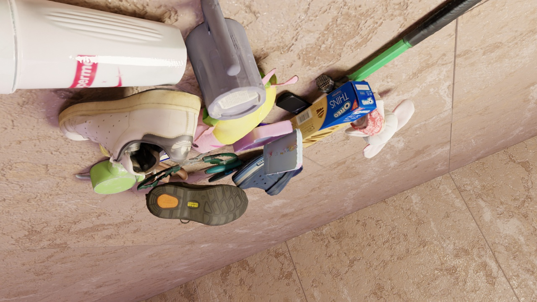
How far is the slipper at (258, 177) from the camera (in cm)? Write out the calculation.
Edges: (232, 179), (302, 168)
True span across the line of sight ≈ 18.5 cm
Span in pixels = √((302 - 232)² + (179 - 168)²) = 71 px
Focal length ≈ 380 px
Distance = focal length · true span / span in pixels = 380 · 18.5 / 71 = 99.0 cm
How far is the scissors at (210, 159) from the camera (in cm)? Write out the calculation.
Edges: (138, 185), (242, 162)
True span across the line of sight ≈ 21.6 cm
Span in pixels = √((242 - 138)² + (185 - 162)²) = 107 px
Distance = focal length · true span / span in pixels = 380 · 21.6 / 107 = 76.7 cm
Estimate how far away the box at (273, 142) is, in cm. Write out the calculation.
Edges: (233, 147), (302, 147)
True span across the line of sight ≈ 13.8 cm
Span in pixels = 302 - 233 = 69 px
Distance = focal length · true span / span in pixels = 380 · 13.8 / 69 = 76.0 cm
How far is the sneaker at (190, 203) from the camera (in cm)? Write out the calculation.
Edges: (146, 200), (247, 206)
True span across the line of sight ≈ 23.9 cm
Span in pixels = √((247 - 146)² + (206 - 200)²) = 101 px
Distance = focal length · true span / span in pixels = 380 · 23.9 / 101 = 89.9 cm
